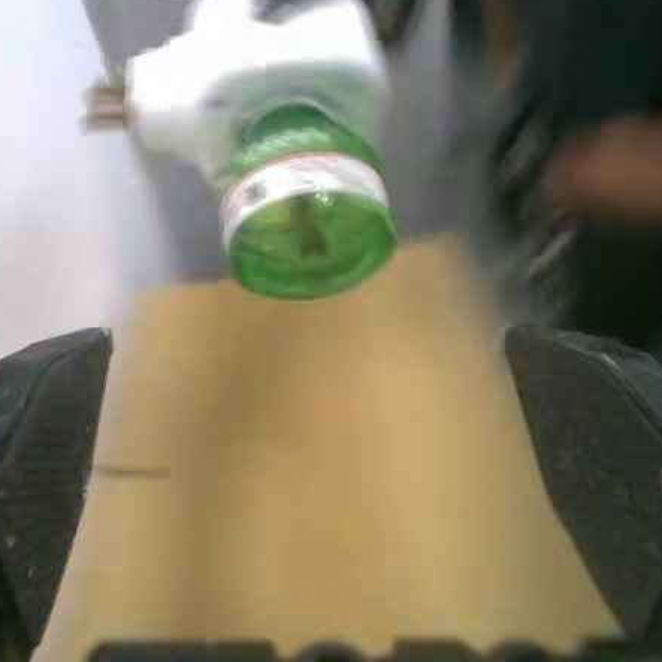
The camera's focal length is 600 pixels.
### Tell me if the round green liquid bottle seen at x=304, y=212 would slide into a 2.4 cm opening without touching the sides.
no

